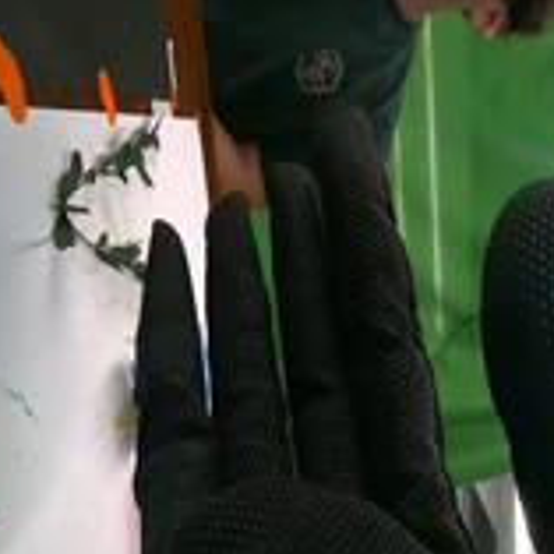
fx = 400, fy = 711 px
Prompt: Which lies at the greater depth: the orange markers located at (5, 79) or the curved leafy stem located at (72, 192)? Answer in a sentence.
Response: The curved leafy stem is further.

Prompt: Estimate depth: the surface at (40, 181). Tell me briefly.
Response: Approximately 0.198 m.

Prompt: checking depth order, the surface at (82, 340) or the surface at (12, 372) nearer the camera? Tell me briefly.
Response: The surface at (12, 372), it seems.

Prompt: What's the camera's distance to the surface at (104, 174)? Answer in a sentence.
Response: That's 0.252 m.

